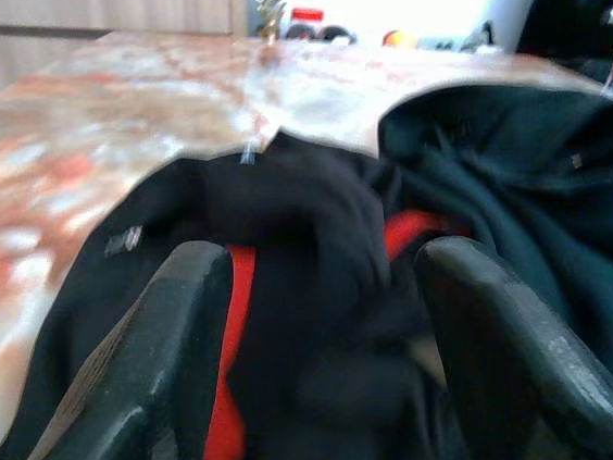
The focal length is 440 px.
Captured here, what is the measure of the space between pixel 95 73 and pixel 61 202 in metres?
0.331

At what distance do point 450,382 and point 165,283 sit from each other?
0.058 meters

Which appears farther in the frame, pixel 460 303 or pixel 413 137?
pixel 413 137

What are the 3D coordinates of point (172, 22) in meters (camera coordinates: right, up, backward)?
(-0.274, 0.423, -0.890)

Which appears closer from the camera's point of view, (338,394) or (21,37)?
(338,394)

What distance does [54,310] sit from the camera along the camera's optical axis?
18.0 cm

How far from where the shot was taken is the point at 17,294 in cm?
20.9

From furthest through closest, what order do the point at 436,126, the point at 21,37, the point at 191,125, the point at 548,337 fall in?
the point at 21,37, the point at 191,125, the point at 436,126, the point at 548,337

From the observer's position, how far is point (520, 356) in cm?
6.3

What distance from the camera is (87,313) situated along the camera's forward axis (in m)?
0.179

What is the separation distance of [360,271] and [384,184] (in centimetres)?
11.0

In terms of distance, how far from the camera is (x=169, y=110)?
443mm

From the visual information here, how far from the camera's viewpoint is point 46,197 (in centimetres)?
28.4

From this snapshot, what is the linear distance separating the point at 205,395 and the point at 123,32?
0.848 metres

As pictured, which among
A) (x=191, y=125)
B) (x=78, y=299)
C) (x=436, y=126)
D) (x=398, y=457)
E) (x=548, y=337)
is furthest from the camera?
(x=191, y=125)

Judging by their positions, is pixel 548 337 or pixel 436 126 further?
pixel 436 126

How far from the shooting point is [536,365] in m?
0.061

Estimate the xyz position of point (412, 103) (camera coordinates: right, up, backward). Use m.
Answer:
(0.076, 0.091, -0.318)

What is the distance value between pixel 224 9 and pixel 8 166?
701 mm

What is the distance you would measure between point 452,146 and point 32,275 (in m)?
0.255

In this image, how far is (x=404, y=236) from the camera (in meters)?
0.191

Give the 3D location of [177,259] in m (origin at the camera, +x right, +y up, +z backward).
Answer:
(-0.025, -0.006, -0.084)

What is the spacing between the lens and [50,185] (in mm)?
298
